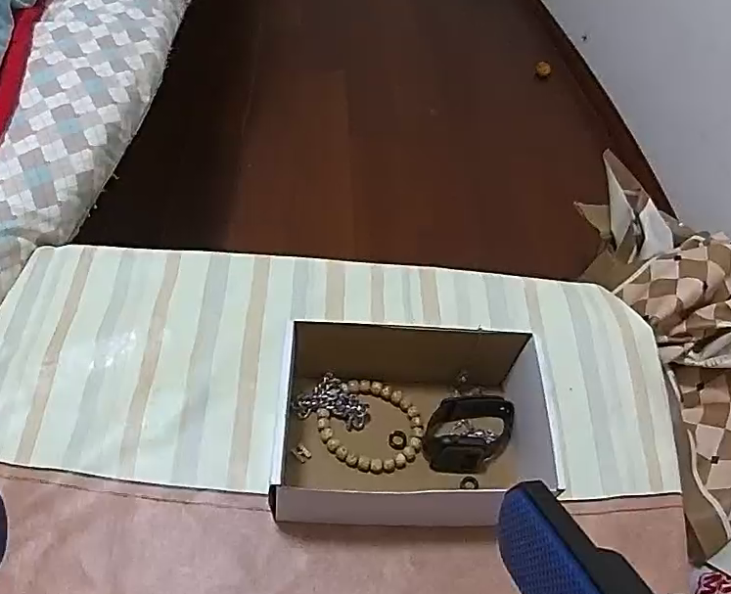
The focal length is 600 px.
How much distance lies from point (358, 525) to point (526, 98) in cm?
149.6

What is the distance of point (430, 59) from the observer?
1.685m

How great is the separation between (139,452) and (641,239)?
34.92 inches

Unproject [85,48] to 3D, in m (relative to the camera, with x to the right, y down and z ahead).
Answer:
(-0.365, -0.343, 0.699)

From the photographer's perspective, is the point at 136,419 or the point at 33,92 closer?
the point at 136,419

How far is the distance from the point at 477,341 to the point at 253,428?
0.566 feet

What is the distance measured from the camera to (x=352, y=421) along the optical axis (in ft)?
1.418

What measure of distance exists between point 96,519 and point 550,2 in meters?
2.103

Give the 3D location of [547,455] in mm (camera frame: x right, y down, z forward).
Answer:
(122, 101, 373)

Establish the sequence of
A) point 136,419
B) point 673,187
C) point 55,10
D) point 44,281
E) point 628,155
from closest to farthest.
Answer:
point 136,419
point 44,281
point 55,10
point 673,187
point 628,155

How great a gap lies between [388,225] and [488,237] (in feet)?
0.702

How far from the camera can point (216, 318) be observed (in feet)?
1.575

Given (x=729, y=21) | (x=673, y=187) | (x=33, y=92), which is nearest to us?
(x=33, y=92)

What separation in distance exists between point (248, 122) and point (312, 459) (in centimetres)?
114.1

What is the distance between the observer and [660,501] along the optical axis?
0.420m

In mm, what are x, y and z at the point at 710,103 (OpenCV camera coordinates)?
(750, -400, 1075)

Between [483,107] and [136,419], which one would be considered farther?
[483,107]

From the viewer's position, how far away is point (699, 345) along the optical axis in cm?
81.1

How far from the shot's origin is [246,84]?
149.5 centimetres

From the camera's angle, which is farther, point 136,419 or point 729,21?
point 729,21

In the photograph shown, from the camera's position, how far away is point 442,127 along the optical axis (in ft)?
4.786

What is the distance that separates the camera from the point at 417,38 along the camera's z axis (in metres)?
1.768

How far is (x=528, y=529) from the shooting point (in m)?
0.103
